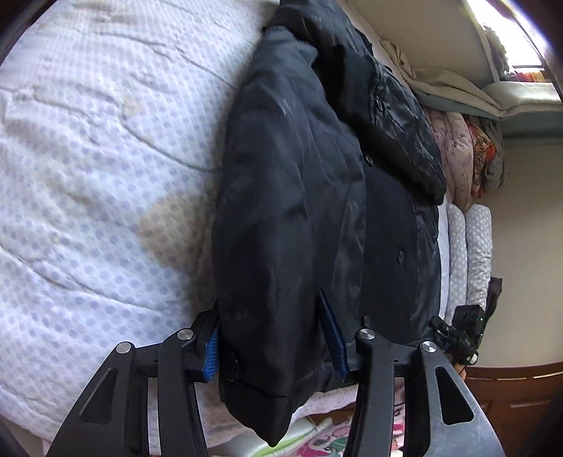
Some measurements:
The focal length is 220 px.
> Camera distance of the black padded jacket at (299, 175) (cm)? Return JSON.
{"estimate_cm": 10.0}
> Is it more than 5 cm from the camera to pixel (275, 67)? Return JSON.
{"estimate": true}
> Distance from pixel (133, 217) to pixel (242, 304) (cm)? Return JSON.
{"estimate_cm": 6.0}
> Measure pixel (275, 67) to the black padded jacket at (299, 175), straight line. Use cm. Return JSON.
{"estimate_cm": 7.7}
> I want to know how far pixel (399, 168) is from the camera. Use cm. Return JSON.
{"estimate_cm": 24.8}
